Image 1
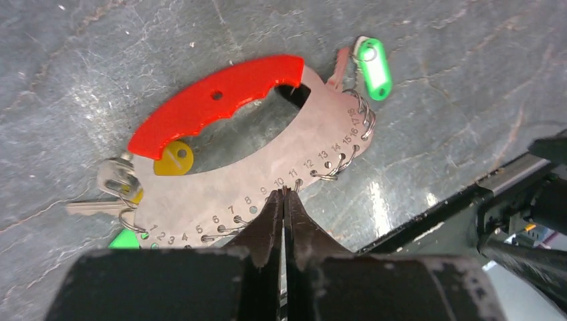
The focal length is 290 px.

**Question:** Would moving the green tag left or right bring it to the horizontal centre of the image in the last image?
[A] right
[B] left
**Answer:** B

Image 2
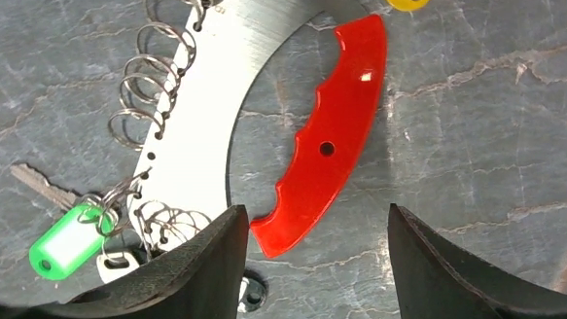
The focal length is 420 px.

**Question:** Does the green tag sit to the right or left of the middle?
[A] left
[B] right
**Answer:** A

